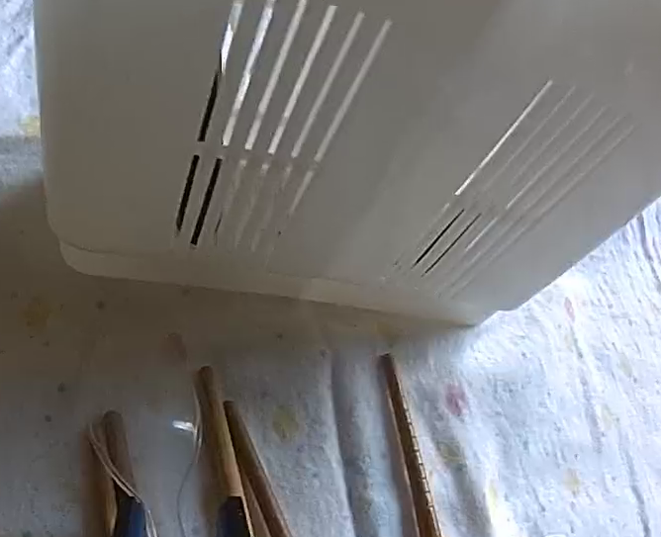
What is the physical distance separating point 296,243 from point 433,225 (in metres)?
0.032

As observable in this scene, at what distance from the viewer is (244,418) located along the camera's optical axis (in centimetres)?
14.7

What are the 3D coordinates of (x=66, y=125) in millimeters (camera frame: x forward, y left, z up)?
(102, 46, 28)

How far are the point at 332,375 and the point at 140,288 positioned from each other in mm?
56

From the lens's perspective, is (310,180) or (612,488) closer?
(310,180)

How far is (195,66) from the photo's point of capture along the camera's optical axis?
0.093 metres

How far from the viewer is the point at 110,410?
13.5cm

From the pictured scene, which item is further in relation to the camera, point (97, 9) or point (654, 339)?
point (654, 339)

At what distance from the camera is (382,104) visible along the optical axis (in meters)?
0.102

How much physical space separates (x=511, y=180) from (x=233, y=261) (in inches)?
2.69

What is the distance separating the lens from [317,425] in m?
0.153

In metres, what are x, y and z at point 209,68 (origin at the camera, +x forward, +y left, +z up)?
(0.094, 0.018, 0.033)

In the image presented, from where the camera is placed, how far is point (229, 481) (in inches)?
5.36

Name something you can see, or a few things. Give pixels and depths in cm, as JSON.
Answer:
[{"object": "white utensil caddy", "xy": [381, 48], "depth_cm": 9.2}]

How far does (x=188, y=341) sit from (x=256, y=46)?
0.278 feet

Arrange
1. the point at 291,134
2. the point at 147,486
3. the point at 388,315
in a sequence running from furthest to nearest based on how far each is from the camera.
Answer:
the point at 388,315 → the point at 147,486 → the point at 291,134

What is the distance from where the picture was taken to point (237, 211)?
12.9 centimetres

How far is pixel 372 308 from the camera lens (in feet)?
0.568
